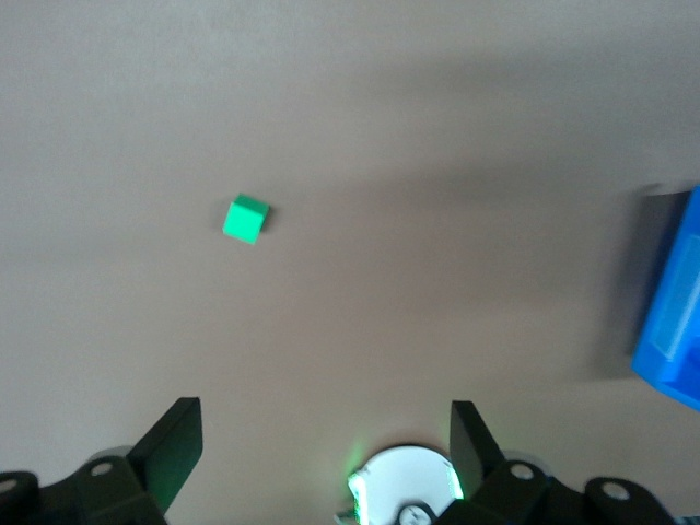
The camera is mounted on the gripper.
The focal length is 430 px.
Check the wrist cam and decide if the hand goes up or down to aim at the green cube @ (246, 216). up
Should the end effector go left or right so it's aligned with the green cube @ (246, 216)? left
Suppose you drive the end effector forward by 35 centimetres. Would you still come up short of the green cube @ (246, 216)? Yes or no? No
